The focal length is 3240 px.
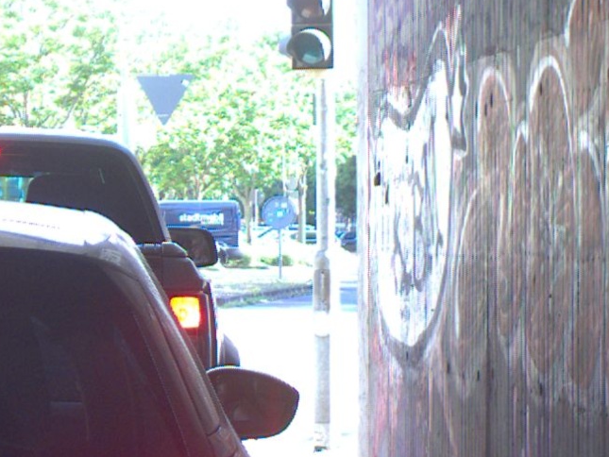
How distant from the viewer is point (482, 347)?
42.1 feet

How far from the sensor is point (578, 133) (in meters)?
10.7

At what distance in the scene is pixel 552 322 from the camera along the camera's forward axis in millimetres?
11129

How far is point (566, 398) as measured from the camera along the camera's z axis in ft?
35.9

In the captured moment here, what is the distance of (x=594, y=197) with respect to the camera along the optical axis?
412 inches

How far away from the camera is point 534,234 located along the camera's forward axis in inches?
453

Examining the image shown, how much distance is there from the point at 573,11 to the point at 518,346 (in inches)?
62.8

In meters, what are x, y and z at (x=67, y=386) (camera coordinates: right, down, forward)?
(-0.34, 0.23, 4.67)

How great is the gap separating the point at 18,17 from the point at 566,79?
66233 mm

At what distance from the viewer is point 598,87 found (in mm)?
10417

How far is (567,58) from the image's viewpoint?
1090 centimetres

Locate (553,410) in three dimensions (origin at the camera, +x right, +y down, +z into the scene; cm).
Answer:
(85, 62, 1118)

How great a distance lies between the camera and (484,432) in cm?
1280

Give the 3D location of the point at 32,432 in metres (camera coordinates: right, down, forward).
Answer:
(-0.38, 0.29, 4.53)
